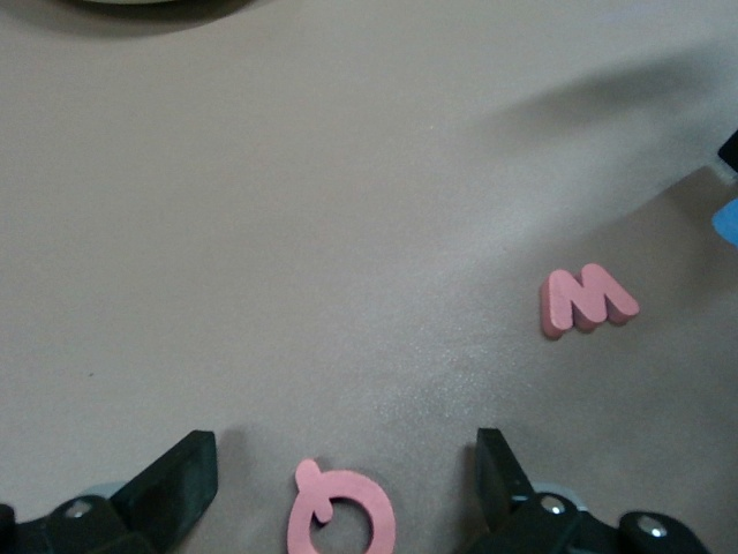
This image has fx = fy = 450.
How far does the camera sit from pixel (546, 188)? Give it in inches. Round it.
8 inches, roughly.

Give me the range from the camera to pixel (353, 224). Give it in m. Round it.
0.19 metres from the camera.

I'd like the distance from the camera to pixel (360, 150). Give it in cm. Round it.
It's 21 centimetres away.

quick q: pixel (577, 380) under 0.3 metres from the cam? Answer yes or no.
Yes.

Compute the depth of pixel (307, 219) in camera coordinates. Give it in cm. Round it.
The camera is 19 centimetres from pixel (307, 219).

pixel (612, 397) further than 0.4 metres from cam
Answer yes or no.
No.

